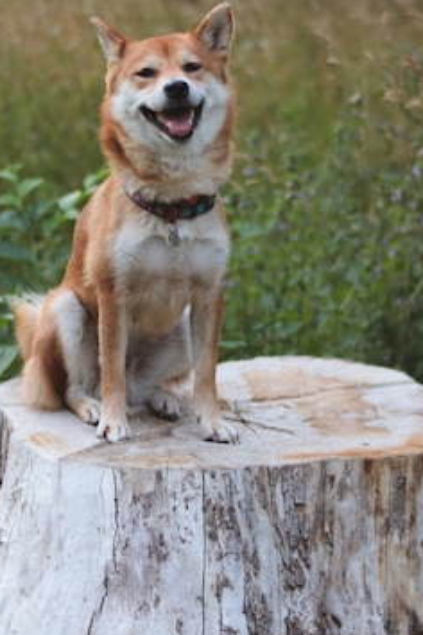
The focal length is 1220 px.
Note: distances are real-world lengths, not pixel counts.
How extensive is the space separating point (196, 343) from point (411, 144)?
221cm

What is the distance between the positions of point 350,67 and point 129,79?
15.1 feet

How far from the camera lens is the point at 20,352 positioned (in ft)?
14.8

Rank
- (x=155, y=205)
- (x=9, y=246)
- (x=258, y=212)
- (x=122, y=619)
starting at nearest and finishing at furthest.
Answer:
(x=122, y=619) → (x=155, y=205) → (x=9, y=246) → (x=258, y=212)

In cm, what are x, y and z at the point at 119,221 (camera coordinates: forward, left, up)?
(385, 29, 30)

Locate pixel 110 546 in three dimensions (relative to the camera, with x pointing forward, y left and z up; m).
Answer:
(3.20, 0.27, -0.60)

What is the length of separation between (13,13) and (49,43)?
1.45 metres

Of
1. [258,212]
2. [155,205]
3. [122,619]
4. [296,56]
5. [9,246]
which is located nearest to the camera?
[122,619]

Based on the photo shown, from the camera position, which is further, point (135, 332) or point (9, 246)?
point (9, 246)

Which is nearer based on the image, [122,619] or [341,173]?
[122,619]

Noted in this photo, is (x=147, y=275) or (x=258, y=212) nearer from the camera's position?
(x=147, y=275)

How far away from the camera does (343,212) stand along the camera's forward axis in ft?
18.6

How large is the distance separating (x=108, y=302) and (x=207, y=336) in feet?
1.13

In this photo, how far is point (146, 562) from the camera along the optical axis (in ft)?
10.5

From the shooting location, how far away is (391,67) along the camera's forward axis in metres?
6.17

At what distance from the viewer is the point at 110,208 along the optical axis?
3.93 metres

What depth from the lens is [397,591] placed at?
11.5ft

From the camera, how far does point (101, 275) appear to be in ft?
12.6

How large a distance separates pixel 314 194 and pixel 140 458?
115 inches

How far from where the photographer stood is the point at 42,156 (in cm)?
704

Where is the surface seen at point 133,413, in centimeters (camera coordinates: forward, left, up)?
(412, 26, -32)

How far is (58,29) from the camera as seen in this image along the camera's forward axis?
842 cm

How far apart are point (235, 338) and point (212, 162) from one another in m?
1.82
